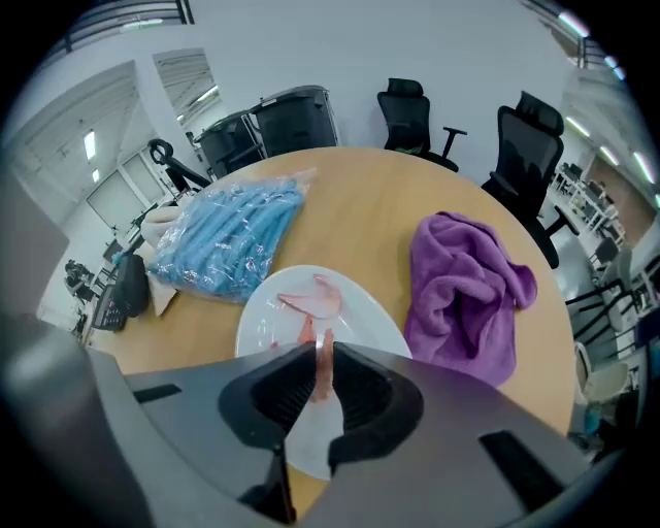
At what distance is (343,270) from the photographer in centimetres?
15.9

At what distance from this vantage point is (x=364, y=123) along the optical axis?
1203 millimetres

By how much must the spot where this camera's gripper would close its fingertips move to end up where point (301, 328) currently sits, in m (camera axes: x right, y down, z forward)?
(-0.015, 0.000, 0.018)

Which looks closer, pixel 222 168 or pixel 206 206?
pixel 206 206

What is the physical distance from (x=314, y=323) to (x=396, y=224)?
0.508 ft

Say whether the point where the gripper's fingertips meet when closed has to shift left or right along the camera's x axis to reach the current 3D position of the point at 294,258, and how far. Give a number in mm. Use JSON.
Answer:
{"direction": "left", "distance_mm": 32}

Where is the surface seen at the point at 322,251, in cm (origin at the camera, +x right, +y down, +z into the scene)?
(-0.7, -1.7, 17.8)

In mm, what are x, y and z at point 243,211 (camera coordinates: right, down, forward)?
(-113, -72, 189)

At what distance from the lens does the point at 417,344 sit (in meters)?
0.102

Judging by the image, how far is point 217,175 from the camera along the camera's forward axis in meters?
1.373

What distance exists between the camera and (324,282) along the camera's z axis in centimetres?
13.8

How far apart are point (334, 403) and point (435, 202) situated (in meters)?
0.283

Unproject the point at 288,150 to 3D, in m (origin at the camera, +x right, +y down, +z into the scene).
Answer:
(-0.316, -0.920, 1.054)

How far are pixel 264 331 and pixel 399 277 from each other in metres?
0.135

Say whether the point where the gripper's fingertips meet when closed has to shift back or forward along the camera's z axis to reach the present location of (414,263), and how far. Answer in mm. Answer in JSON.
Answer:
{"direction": "forward", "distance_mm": 29}

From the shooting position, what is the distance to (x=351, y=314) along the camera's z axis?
123 mm

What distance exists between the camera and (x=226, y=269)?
0.143 meters

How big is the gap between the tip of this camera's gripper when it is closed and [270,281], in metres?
0.072

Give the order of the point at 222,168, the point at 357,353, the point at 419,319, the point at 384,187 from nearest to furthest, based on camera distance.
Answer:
the point at 357,353 < the point at 419,319 < the point at 384,187 < the point at 222,168

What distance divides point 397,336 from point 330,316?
55mm

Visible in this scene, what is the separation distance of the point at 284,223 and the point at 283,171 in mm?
248

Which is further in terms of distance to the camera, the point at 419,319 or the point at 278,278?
the point at 278,278

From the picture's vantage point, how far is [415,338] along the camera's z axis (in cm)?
10.5

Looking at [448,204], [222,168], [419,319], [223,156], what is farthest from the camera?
[222,168]

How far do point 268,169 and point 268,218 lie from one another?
1.029ft

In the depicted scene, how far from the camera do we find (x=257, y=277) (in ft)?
0.495

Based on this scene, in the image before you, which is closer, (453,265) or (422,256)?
(453,265)
